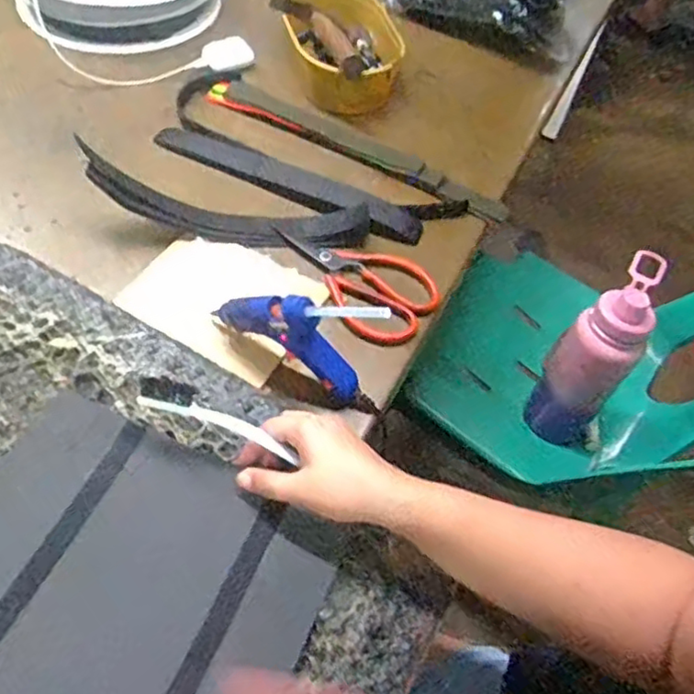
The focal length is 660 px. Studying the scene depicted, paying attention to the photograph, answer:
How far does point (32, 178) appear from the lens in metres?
0.686

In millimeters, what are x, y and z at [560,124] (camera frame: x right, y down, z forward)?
(627, -654, 1928)

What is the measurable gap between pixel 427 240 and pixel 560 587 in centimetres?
37.9

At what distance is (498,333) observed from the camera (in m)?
1.014

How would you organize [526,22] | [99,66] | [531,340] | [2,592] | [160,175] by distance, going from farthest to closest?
[531,340] → [526,22] → [99,66] → [160,175] → [2,592]

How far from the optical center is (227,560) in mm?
470

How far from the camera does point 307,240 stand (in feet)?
2.187

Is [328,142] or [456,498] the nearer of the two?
[456,498]

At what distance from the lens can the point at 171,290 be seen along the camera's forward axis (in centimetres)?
62.7

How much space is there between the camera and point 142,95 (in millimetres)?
797

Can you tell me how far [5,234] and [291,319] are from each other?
1.054ft

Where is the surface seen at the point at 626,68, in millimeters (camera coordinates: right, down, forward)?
(982, -979, 2304)

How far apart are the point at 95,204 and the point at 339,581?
0.448 m

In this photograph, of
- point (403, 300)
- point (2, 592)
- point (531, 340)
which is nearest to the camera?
point (2, 592)

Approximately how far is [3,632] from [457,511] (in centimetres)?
30.5

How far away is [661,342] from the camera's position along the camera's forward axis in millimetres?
973

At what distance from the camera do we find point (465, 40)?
3.095 feet

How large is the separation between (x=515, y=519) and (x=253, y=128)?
1.814 feet

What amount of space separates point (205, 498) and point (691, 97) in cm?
241.3

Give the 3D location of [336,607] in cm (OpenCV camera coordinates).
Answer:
(-0.7, 18.2, 46.0)

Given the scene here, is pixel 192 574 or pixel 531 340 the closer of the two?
pixel 192 574

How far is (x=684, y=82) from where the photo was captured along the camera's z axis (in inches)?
89.51

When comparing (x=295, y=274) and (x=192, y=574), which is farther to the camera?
(x=295, y=274)
